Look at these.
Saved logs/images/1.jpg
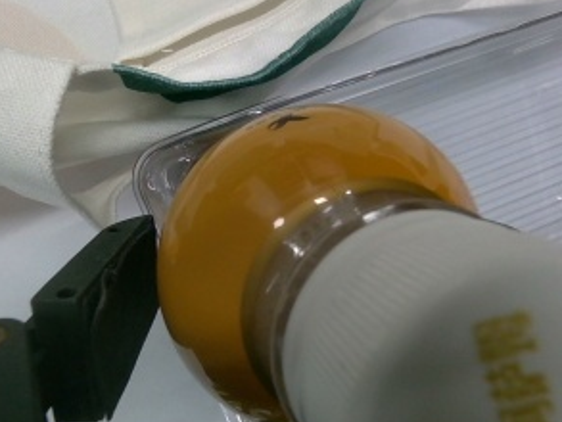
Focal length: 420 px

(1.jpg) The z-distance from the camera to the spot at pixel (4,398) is 0.06 m.
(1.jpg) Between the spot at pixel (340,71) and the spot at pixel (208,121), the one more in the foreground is the spot at pixel (208,121).
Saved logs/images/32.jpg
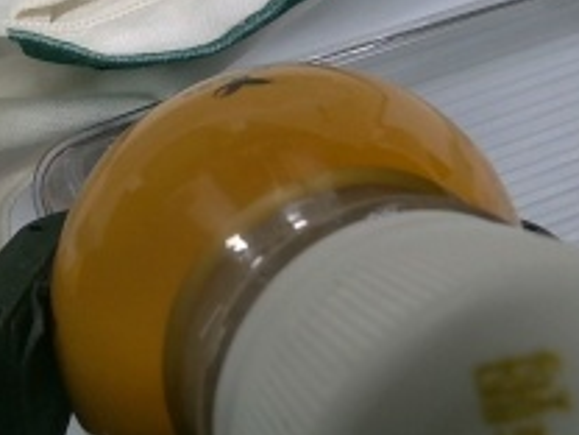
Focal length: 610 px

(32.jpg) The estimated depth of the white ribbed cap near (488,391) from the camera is 0.05 m.
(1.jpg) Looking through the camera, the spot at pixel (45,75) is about 0.09 m away.
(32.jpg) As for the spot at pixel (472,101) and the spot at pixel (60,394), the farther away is the spot at pixel (472,101).
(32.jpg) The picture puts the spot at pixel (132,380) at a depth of 0.08 m.
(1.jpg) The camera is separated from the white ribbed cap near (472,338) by 0.05 m.
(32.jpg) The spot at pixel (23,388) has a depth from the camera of 0.08 m.
